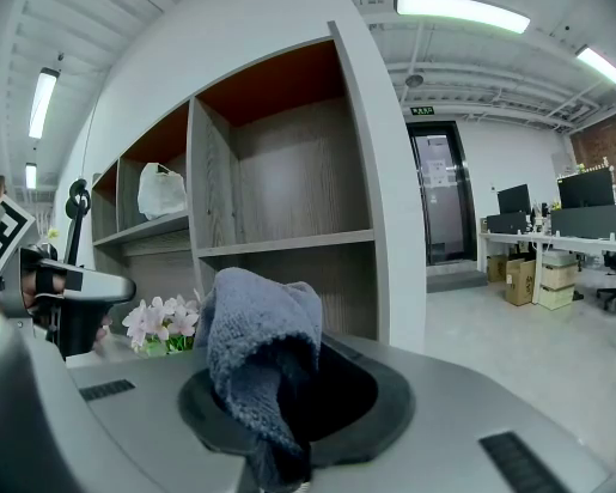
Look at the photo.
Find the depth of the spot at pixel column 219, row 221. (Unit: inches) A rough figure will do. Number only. 12
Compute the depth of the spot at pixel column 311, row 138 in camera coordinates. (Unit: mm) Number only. 309
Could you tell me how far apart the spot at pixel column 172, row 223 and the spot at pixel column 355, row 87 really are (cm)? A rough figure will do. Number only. 35
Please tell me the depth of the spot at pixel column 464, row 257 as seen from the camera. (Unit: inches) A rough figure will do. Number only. 93
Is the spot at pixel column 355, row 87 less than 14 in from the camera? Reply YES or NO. YES.
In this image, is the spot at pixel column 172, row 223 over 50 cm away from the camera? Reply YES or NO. NO.
